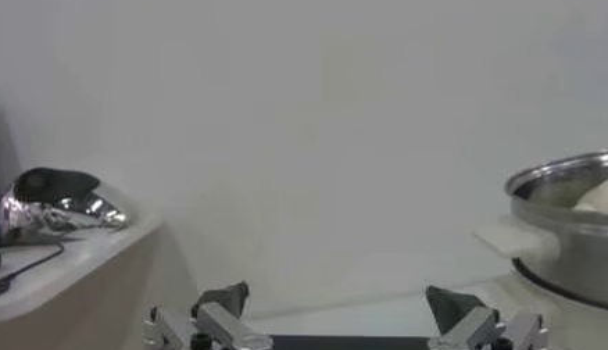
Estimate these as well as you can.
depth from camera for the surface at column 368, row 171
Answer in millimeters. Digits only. 728
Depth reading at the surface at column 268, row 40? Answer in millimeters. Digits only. 716
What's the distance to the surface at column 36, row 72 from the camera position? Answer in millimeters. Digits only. 763
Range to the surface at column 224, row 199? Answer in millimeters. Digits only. 759
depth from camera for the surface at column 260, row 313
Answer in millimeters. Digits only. 780
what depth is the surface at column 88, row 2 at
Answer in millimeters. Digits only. 738
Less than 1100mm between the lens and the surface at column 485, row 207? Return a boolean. true
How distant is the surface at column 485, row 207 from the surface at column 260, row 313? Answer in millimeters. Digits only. 413
